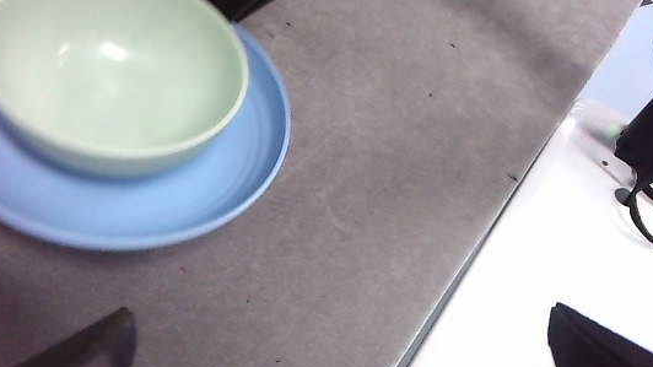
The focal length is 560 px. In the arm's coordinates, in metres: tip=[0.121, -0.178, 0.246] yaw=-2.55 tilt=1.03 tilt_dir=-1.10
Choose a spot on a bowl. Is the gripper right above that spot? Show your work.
Bowl: pixel (107, 57)
Going straight down, the gripper lands: below the image
Offset right in the image: about -0.131 m
Offset up in the image: about 0.243 m
Image right, in the arm's axes = (cos(yaw), sin(yaw)) = (cos(-2.55), sin(-2.55)) = (-0.830, -0.558)
Image up, in the arm's axes = (-sin(yaw), cos(yaw)) = (0.558, -0.830)
Move = offset right * image right + offset up * image up = -0.131 * (-0.830, -0.558) + 0.243 * (0.558, -0.830) = (0.244, -0.129) m
Target = tip + move = (0.121, -0.178) + (0.244, -0.129) = (0.365, -0.307) m
Length of the move = sqrt(0.244^2 + (-0.129)^2) = 0.276 m
Lined up (within 0.02 m)? 0.276 >= 0.02, so no
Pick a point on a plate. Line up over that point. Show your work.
Plate: pixel (127, 214)
Going straight down, the gripper lands: below the image
Offset right in the image: about -0.103 m
Offset up in the image: about 0.151 m
Image right, in the arm's axes = (cos(yaw), sin(yaw)) = (cos(-2.55), sin(-2.55)) = (-0.830, -0.558)
Image up, in the arm's axes = (-sin(yaw), cos(yaw)) = (0.558, -0.830)
Move = offset right * image right + offset up * image up = -0.103 * (-0.830, -0.558) + 0.151 * (0.558, -0.830) = (0.170, -0.068) m
Target = tip + move = (0.121, -0.178) + (0.170, -0.068) = (0.291, -0.246) m
Length of the move = sqrt(0.170^2 + (-0.068)^2) = 0.183 m
Lined up before moving (within 0.02 m)? 0.183 >= 0.02, so no
